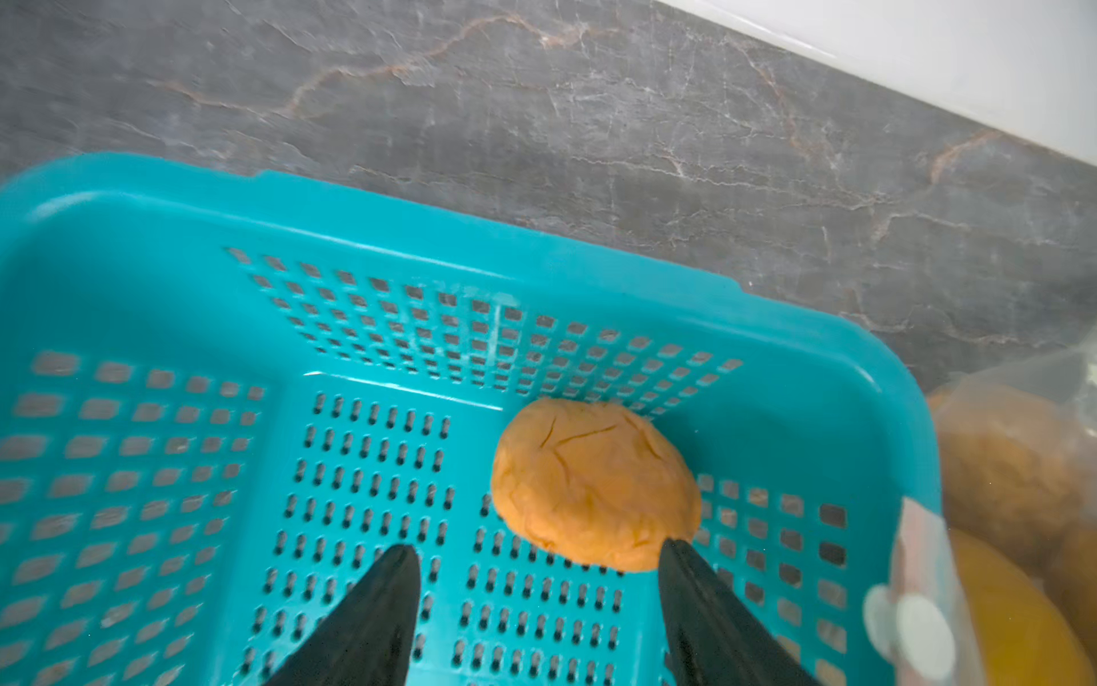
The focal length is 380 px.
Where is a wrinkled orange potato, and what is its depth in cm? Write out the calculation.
Position in the image: (596, 491)
Edges: (494, 467), (700, 501)
Size in the image = sqrt((700 - 494)^2 + (501 - 467)^2) = 209 px
Actual size: about 8.7 cm
Depth = focal length * actual size / size in the image = 380 * 8.7 / 209 = 15.8 cm
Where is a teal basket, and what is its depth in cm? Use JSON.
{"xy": [279, 349], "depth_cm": 17.0}
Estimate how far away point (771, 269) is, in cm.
23.4
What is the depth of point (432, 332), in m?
0.14
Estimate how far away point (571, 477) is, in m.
0.15
